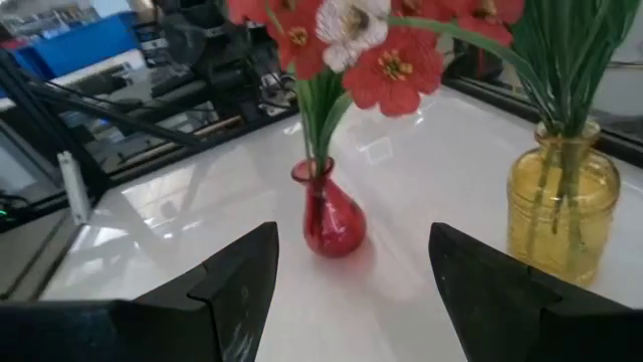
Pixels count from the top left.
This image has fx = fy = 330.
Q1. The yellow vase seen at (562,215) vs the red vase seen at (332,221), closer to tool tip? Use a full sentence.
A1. Of the yellow vase seen at (562,215) and the red vase seen at (332,221), the one the claw is nearest to is the yellow vase.

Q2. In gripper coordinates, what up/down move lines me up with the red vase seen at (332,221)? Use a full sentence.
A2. The up/down offset of the red vase seen at (332,221) from the tool axis, in the gripper's own frame, is 9.4 cm down.

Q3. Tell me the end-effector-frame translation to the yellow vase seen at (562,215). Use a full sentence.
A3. The hand-frame displacement from the fingertips to the yellow vase seen at (562,215) is 15.0 cm to the right, 4.3 cm down and 10.3 cm forward.

